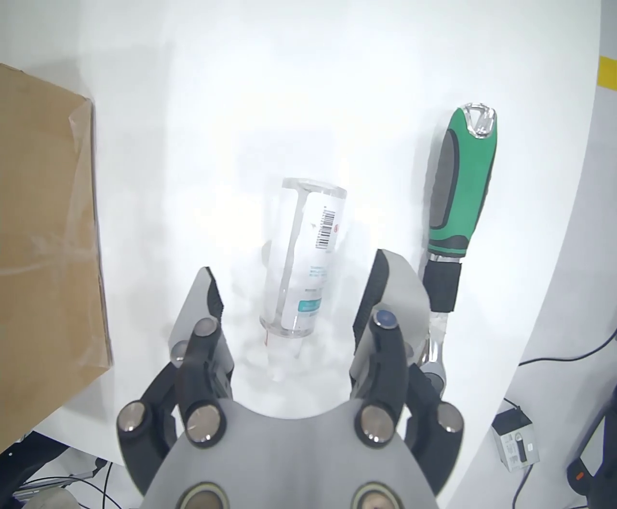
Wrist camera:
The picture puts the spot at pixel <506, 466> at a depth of 759mm.
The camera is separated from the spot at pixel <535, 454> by 737mm.
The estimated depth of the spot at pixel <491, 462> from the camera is 826mm.
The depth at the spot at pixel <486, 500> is 859mm.
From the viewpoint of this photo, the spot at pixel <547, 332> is 730mm away.
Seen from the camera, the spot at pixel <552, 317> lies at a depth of 720mm.
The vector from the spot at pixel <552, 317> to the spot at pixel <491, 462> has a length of 607mm.
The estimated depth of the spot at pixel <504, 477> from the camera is 834mm.
